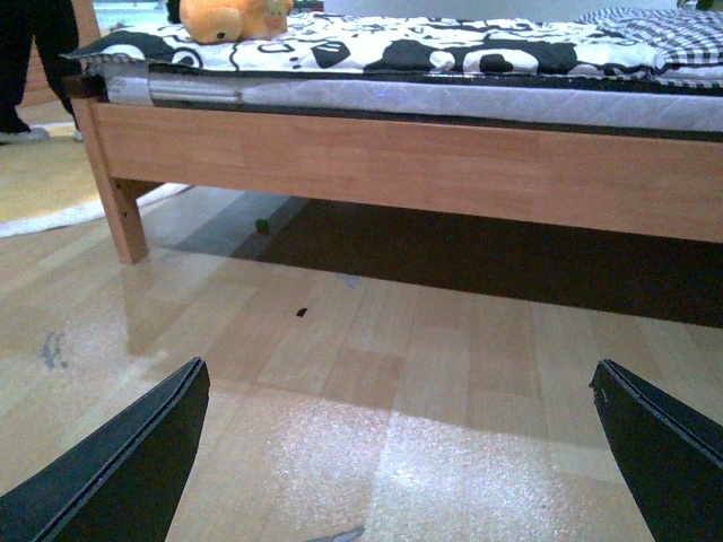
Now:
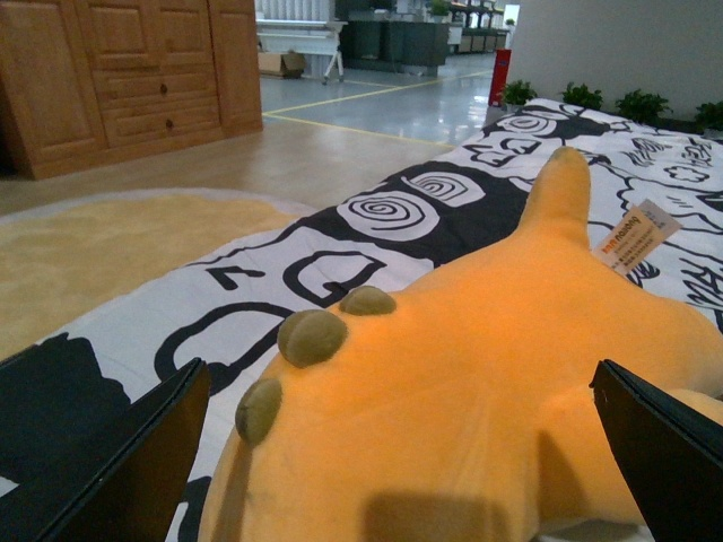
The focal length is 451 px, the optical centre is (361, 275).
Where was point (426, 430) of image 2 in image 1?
out of view
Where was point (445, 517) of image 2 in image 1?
out of view
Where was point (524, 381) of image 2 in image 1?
out of view
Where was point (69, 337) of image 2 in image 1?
out of view
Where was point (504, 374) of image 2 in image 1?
out of view
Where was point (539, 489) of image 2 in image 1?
out of view
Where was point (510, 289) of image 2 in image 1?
out of view
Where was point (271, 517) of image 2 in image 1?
out of view
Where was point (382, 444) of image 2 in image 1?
out of view
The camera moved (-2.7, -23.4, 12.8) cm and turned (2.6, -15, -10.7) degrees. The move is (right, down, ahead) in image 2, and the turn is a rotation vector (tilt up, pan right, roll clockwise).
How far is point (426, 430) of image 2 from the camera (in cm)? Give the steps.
Same point in image 1: out of view, so can't triangulate
Depth by eye ~ 13.3 cm
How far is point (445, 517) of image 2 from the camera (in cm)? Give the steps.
Same point in image 1: out of view, so can't triangulate
Depth by eye ~ 12.6 cm
